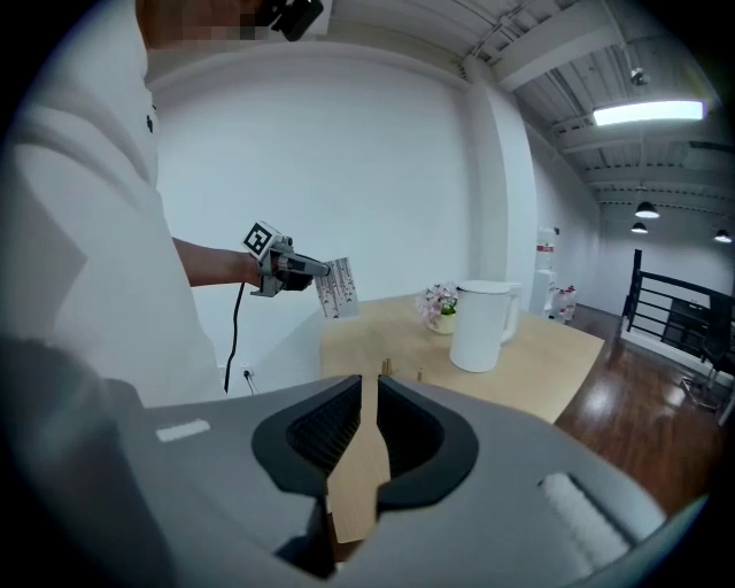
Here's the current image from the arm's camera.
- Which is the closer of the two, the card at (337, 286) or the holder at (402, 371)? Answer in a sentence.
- Comparing the card at (337, 286) with the holder at (402, 371), the nearer to the camera is the card.
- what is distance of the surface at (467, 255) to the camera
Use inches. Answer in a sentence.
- From the viewpoint of this photo, the surface at (467, 255) is 49.5 inches away.
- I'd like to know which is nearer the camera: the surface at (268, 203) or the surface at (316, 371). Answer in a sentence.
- Out of the surface at (268, 203) and the surface at (316, 371), closest to the camera is the surface at (268, 203).
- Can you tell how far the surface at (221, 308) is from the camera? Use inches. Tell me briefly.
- The surface at (221, 308) is at a depth of 34.7 inches.
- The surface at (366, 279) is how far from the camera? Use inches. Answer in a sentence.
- In this image, the depth of the surface at (366, 279) is roughly 42.9 inches.
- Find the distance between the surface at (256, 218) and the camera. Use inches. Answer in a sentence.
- From the lens, the surface at (256, 218) is about 33.8 inches away.
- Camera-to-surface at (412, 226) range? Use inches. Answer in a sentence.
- The surface at (412, 226) has a depth from the camera of 43.0 inches.
